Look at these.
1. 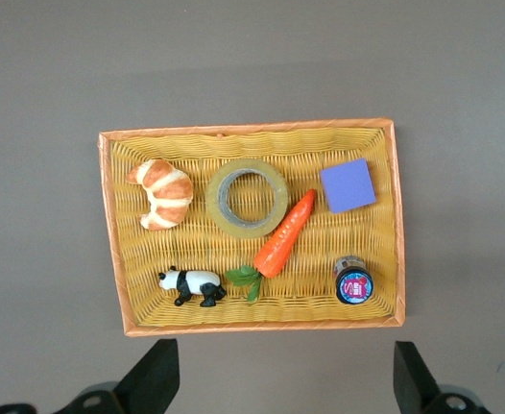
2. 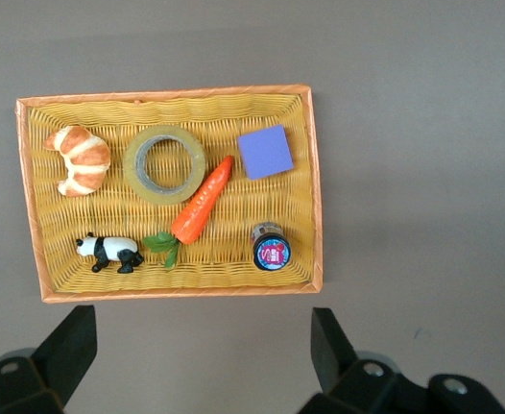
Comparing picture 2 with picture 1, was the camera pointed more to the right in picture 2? yes
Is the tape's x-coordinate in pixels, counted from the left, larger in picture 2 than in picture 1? no
